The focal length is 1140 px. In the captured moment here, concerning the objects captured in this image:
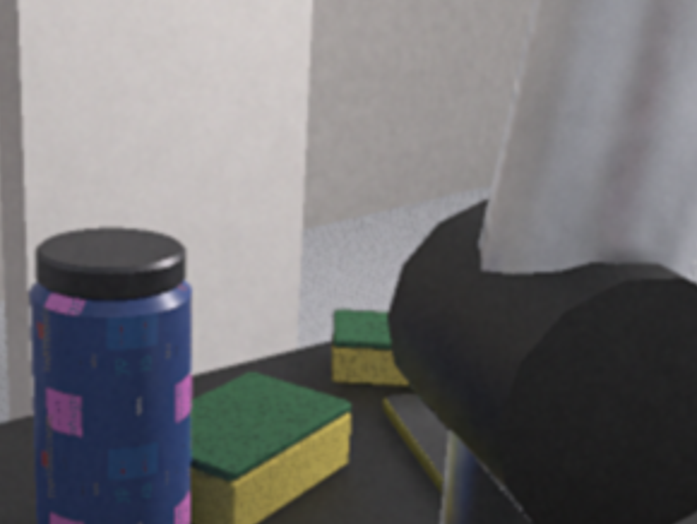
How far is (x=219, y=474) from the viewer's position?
1.764 feet

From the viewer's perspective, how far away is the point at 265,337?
2.471 m

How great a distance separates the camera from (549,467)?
379 millimetres

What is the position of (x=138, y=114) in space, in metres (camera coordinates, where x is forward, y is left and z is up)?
(2.119, 0.394, 0.277)

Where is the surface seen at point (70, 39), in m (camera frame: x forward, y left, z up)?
(1.991, 0.489, 0.392)

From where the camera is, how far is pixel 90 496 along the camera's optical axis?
488 millimetres

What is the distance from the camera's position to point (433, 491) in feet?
1.992

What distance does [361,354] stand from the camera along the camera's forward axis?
73.4 centimetres

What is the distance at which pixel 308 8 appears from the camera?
2.322 meters

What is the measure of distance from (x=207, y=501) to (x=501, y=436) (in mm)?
220

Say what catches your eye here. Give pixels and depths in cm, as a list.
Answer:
- sponge [260, 450]: 55.8 cm
- jar [111, 400]: 47.5 cm

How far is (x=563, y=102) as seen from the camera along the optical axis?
381 millimetres
